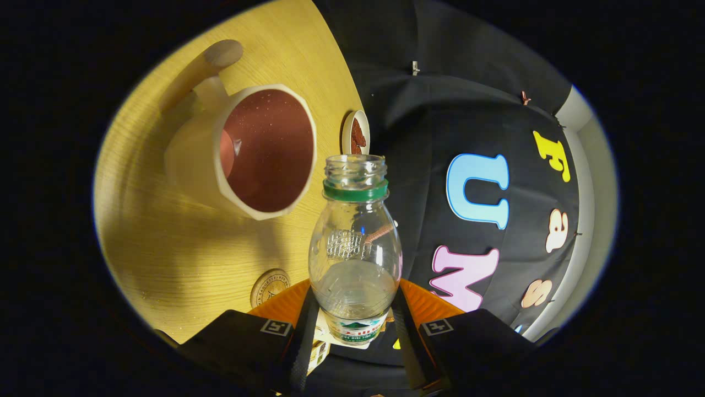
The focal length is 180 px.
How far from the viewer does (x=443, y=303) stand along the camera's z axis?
89 mm

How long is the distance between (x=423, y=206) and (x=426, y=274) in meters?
0.282

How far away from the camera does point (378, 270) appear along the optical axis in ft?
0.309

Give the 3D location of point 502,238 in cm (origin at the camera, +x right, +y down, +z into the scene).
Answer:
(56.9, 14.7, 53.0)

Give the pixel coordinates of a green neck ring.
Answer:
[356,194]

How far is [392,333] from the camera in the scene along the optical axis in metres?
0.573

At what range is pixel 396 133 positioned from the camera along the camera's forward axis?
70.7 centimetres

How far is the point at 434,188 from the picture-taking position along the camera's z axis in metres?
0.611

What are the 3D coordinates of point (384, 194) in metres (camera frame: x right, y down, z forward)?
(0.014, -0.007, 0.092)

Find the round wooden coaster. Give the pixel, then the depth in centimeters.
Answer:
(269, 286), 21.2 centimeters

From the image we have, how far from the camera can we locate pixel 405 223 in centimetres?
61.7

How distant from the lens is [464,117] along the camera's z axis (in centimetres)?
62.6

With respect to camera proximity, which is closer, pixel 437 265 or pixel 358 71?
pixel 437 265

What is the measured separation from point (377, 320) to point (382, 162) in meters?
0.123

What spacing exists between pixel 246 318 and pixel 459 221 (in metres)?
0.663

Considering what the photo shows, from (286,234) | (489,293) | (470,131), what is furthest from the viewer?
(470,131)

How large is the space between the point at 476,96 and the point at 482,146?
1.252 feet

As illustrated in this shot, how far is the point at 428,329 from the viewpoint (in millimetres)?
61

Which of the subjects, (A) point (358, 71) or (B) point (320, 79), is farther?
(A) point (358, 71)
